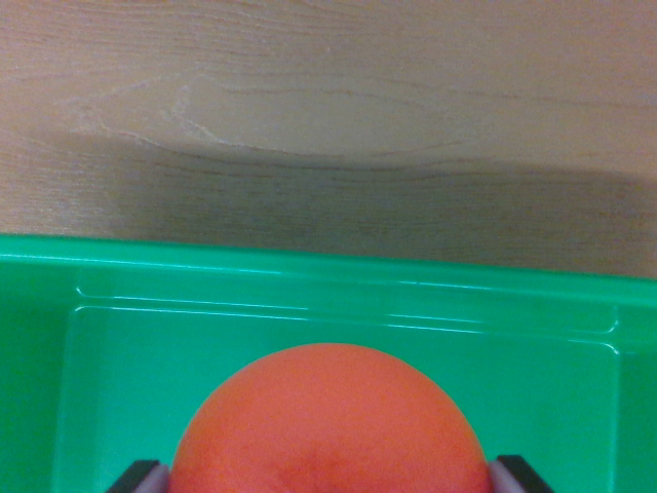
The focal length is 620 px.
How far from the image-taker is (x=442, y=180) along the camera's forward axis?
1.323 feet

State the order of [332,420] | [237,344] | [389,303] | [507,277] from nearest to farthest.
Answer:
[332,420], [507,277], [389,303], [237,344]

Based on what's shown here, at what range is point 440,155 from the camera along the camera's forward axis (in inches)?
15.91

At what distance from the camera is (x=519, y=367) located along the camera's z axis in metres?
0.393

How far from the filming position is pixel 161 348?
39.4cm

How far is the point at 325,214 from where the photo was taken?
1.324ft

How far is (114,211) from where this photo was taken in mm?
406

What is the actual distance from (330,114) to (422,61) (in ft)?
0.227

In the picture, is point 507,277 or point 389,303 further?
point 389,303

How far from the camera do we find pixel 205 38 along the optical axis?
1.348ft

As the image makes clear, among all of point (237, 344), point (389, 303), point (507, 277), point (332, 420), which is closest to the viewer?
point (332, 420)

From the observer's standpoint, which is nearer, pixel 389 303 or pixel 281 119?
pixel 389 303

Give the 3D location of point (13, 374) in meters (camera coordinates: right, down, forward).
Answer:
(-0.176, 0.067, 0.350)

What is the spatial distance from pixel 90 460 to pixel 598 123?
38.3 centimetres

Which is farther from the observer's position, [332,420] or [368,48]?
[368,48]

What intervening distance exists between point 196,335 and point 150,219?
3.18 inches

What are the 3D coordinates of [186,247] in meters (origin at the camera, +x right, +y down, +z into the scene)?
(-0.064, -0.003, 0.274)

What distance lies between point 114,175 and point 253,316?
128 mm

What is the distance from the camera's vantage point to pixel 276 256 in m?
0.273

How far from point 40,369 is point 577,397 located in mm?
325

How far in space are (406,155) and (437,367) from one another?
13.6 cm

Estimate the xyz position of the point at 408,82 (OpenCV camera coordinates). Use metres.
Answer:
(0.049, -0.111, 0.407)

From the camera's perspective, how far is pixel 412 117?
0.405 metres
